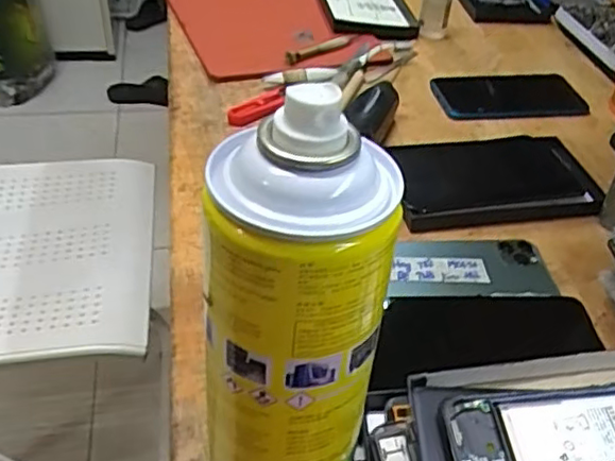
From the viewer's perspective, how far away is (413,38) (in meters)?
0.69

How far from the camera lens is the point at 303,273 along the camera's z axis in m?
0.20

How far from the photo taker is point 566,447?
29.5 cm

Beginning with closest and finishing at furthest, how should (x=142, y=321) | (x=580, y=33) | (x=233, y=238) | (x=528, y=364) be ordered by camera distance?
(x=233, y=238) → (x=528, y=364) → (x=580, y=33) → (x=142, y=321)

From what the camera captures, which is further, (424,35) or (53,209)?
(53,209)

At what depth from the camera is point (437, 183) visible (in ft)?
1.67

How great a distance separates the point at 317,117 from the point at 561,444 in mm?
200

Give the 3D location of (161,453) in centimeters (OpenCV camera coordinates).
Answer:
(-22.7, 35.1, 110.7)

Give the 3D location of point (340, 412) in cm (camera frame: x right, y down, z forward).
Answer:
(1.2, 6.7, 25.2)

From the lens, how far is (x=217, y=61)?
0.90 m

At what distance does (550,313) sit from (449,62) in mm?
345

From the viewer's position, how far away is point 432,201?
501mm

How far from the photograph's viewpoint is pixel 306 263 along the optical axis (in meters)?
0.20

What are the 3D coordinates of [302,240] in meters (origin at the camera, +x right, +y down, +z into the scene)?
(-0.001, 0.003, 0.193)

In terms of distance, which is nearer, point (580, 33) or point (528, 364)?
point (528, 364)

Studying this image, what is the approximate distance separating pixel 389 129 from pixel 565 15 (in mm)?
321

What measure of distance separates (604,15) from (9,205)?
30.72 inches

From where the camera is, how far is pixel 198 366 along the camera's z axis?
1.320 feet

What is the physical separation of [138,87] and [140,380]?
85.1 centimetres

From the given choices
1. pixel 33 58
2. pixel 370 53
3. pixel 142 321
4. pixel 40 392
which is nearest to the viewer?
pixel 370 53

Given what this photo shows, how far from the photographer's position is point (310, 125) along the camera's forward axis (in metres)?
0.19

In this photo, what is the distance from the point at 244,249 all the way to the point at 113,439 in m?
1.03

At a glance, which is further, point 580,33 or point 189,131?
point 580,33
